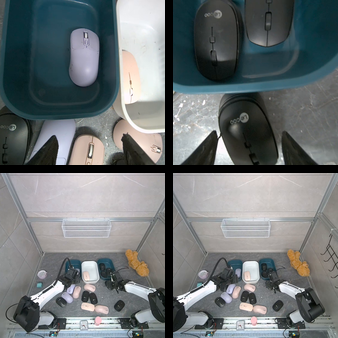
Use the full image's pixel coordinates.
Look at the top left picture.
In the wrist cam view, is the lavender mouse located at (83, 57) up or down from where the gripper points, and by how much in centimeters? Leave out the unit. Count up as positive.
4.9

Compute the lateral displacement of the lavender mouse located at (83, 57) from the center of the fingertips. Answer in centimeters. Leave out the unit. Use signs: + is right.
-1.2

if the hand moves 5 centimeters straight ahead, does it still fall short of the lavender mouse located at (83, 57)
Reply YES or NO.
YES

